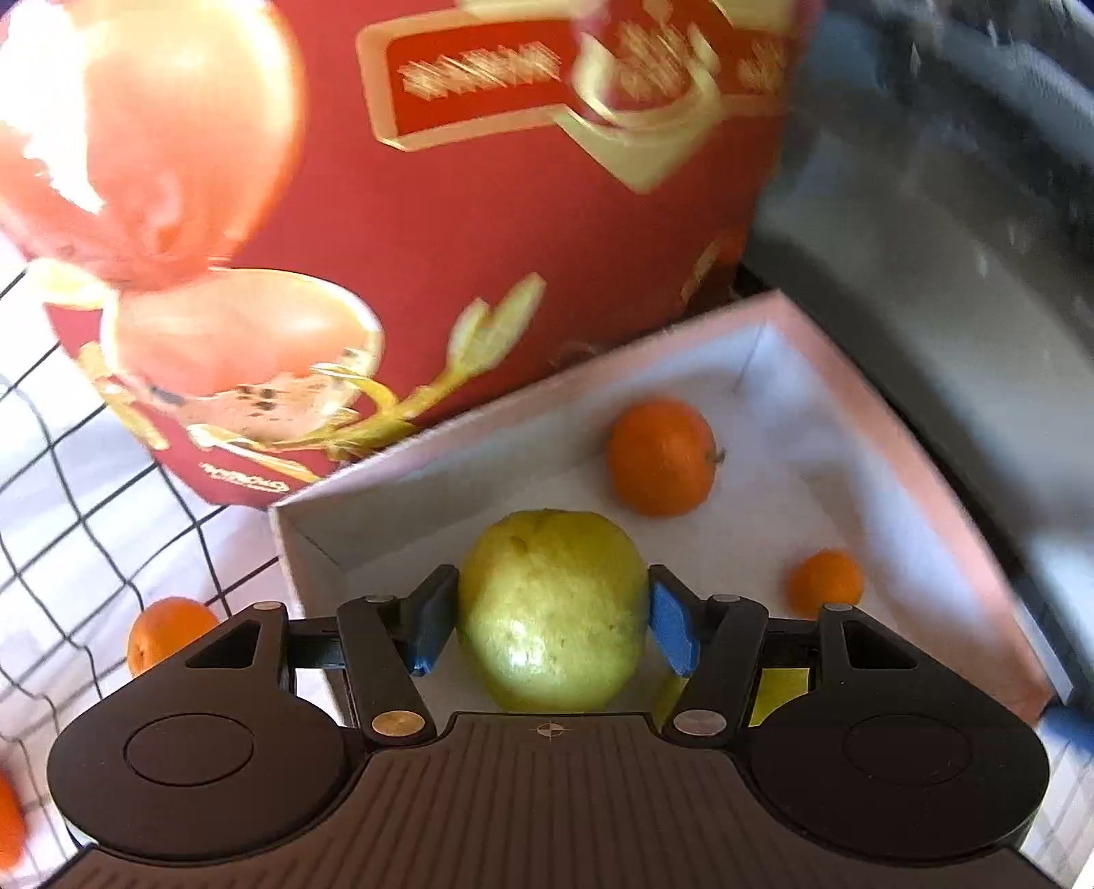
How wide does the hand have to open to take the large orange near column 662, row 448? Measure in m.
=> ~0.04 metres
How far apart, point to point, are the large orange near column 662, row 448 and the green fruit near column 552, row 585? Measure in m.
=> ~0.07 metres
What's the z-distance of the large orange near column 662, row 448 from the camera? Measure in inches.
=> ~7 inches
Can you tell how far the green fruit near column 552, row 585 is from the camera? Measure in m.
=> ~0.12 metres
